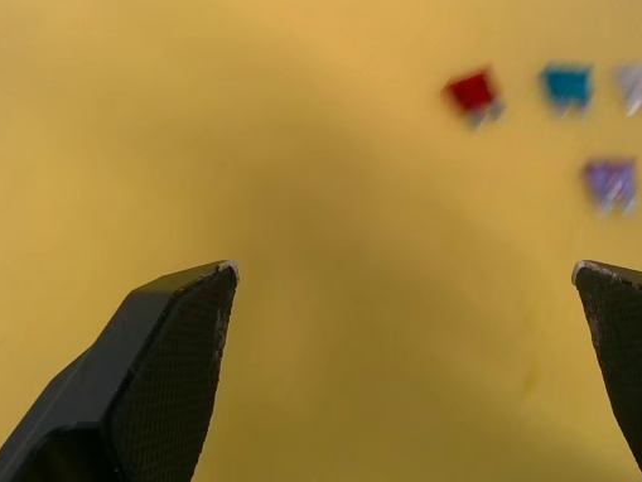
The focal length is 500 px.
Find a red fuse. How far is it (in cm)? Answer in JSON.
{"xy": [473, 94], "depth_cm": 17.1}
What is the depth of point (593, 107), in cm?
17.6
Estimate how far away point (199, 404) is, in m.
0.081
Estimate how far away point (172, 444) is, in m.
0.070
